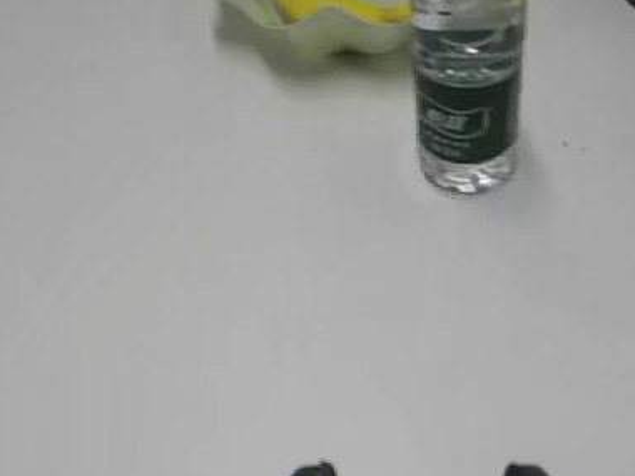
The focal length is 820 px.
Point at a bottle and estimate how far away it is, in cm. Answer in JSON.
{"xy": [467, 74], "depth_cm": 40.2}
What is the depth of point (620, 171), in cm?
47.8
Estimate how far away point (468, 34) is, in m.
0.386
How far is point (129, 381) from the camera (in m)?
0.406
